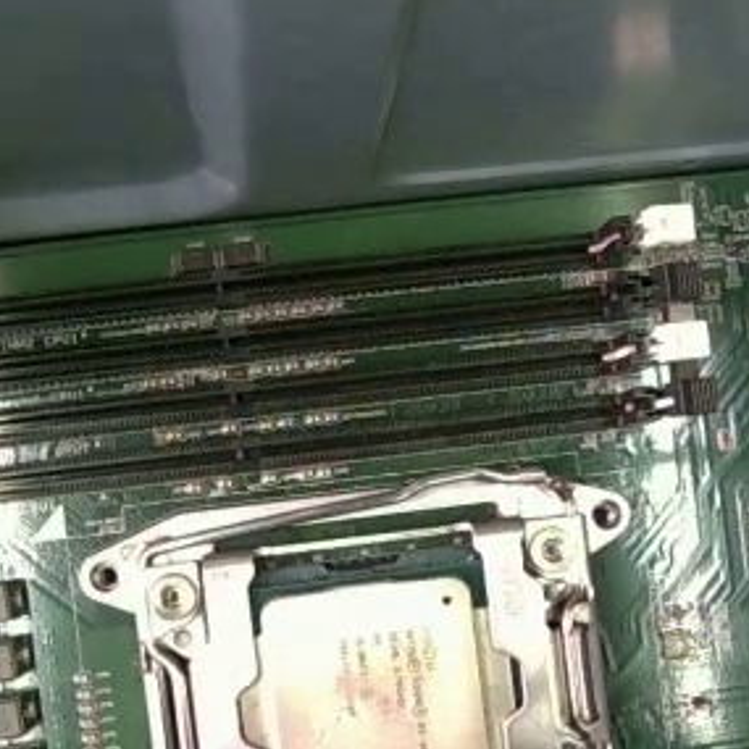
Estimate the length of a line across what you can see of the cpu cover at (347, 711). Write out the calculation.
Physical size: about 8.3 cm
Opposite edges: (153, 736), (604, 678)
Size in the image = sqrt((604 - 153)^2 + (736 - 678)^2) = 455 px
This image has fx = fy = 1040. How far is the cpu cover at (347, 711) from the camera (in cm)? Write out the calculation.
Depth = focal length * physical size / size in the image = 1040 * 8.3 / 455 = 19.0 cm
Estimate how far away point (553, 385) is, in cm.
19.4
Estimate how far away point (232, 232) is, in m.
0.194
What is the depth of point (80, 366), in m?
0.192
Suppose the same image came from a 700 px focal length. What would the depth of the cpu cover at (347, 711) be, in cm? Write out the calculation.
Depth = focal length * physical size / size in the image = 700 * 8.3 / 455 = 12.8 cm
